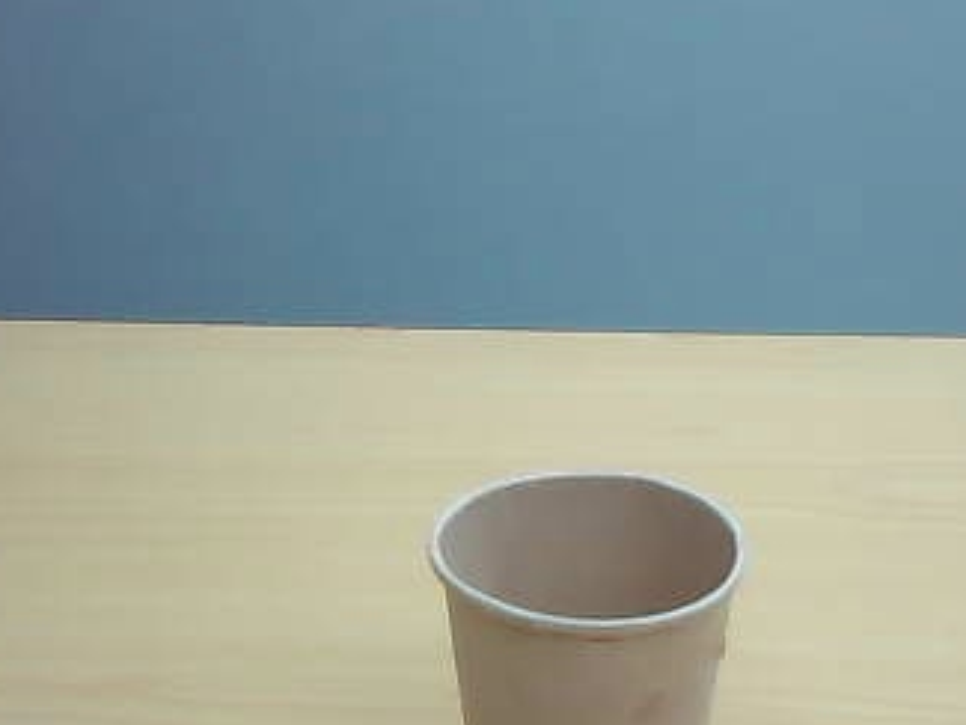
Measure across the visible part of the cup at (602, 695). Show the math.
Actual size ≈ 6.0 cm
Endpoints: (464, 719), (718, 675)
Size in pixels = √((718 - 464)² + (719 - 675)²) = 258 px
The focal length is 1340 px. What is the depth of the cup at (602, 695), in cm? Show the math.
Distance from the camera = focal length × actual size / size in pixels = 1340 × 6.0 / 258 = 31.2 cm
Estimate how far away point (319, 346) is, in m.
0.699
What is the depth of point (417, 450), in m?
0.582
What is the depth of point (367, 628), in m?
0.452
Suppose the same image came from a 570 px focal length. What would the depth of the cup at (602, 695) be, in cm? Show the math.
Distance from the camera = focal length × actual size / size in pixels = 570 × 6.0 / 258 = 13.3 cm
